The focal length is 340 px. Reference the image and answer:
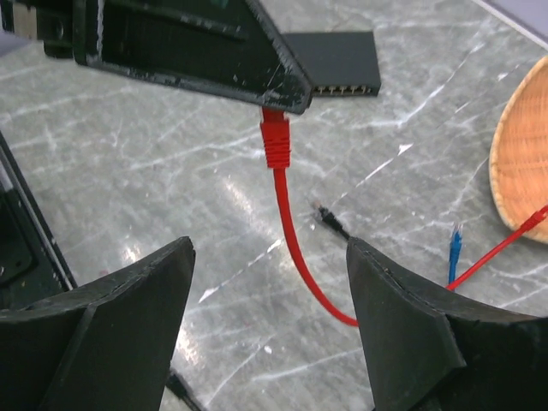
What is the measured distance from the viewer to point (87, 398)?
2.86 inches

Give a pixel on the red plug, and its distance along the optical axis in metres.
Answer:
(275, 140), 0.155 metres

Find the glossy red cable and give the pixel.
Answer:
[294, 248]

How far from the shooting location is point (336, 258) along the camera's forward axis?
1.252ft

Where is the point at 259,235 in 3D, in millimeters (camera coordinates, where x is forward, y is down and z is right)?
(394, 37, -24)

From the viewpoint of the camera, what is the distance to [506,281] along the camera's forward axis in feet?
1.20

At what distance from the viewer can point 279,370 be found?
339 millimetres

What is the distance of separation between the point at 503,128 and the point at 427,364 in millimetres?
429

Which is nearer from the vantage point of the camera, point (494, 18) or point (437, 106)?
point (437, 106)

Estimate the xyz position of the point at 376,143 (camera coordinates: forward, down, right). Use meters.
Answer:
(0.439, -0.079, 0.125)

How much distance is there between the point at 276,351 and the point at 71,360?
0.31 meters

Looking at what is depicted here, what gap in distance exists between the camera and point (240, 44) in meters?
0.13

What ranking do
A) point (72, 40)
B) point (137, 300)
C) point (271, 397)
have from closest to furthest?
1. point (137, 300)
2. point (72, 40)
3. point (271, 397)

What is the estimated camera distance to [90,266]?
0.39 m

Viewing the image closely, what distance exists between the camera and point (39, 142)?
455 millimetres

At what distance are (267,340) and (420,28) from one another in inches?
19.79

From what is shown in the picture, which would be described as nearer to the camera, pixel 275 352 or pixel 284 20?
pixel 275 352

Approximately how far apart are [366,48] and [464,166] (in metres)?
0.21

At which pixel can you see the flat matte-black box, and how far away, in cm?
(336, 53), 46.8 cm

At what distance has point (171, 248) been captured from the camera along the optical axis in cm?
12.4

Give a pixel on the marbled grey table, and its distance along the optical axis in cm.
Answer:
(154,154), 44.2 cm
